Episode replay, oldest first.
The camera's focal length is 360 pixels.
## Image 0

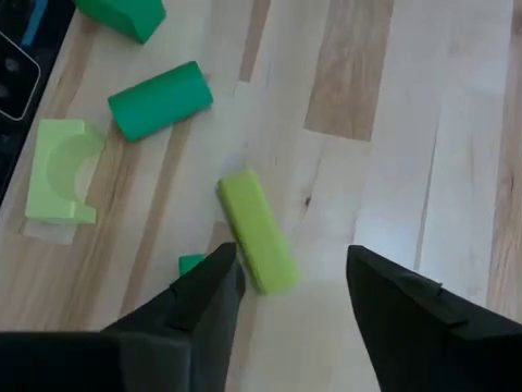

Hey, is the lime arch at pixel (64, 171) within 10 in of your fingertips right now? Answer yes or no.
yes

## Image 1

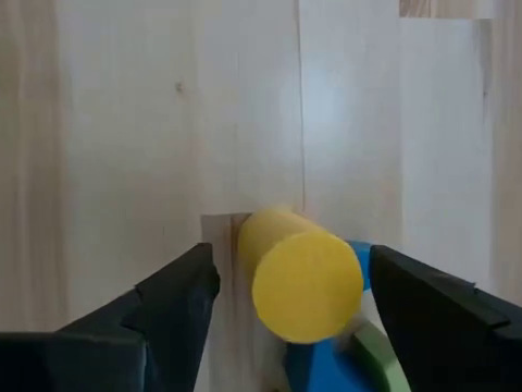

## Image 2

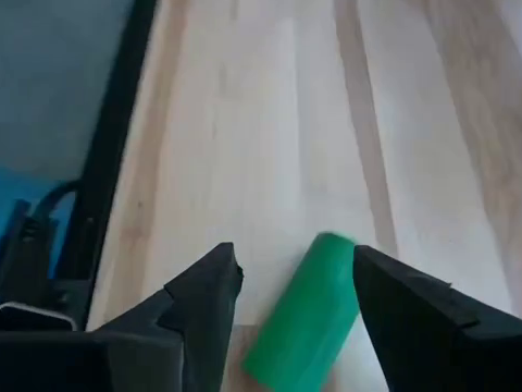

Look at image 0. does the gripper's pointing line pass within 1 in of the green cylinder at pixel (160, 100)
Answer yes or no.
no

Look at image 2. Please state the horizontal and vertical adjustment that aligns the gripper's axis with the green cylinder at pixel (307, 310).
right: 0 in, down: 1 in

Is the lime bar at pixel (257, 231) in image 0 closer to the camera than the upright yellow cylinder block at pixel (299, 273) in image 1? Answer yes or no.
no

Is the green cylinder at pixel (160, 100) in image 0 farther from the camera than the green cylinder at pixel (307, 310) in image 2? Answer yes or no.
yes

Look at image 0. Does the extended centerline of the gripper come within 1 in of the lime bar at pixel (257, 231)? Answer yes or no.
no

